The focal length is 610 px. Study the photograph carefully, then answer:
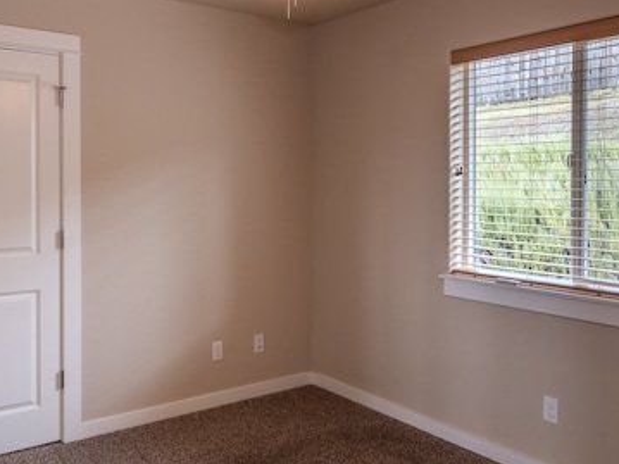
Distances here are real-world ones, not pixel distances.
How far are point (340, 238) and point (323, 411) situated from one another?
111cm

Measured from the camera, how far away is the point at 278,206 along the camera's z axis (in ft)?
13.7

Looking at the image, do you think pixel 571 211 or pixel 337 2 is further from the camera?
pixel 337 2

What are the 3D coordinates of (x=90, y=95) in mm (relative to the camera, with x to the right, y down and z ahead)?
(-1220, -759, 3269)

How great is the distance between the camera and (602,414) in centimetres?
284

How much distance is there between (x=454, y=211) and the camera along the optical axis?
345cm

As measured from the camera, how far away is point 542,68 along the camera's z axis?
9.89 feet

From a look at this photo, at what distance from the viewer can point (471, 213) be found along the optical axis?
343 cm

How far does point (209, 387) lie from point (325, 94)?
2.10 m

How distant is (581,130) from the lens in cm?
289

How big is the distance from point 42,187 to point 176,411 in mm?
1571

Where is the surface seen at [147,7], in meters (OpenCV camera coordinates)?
(-0.95, -1.31, 3.44)

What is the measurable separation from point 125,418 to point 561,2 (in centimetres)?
317

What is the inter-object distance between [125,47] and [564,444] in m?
3.06

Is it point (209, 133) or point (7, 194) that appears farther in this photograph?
point (209, 133)

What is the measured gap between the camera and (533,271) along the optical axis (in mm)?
3150

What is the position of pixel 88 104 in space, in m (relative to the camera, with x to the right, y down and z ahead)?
(-1.23, -0.71, 3.26)

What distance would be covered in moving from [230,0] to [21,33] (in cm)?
122

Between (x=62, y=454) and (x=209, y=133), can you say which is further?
(x=209, y=133)

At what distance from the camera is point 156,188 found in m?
3.57

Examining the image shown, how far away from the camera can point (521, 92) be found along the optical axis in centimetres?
311
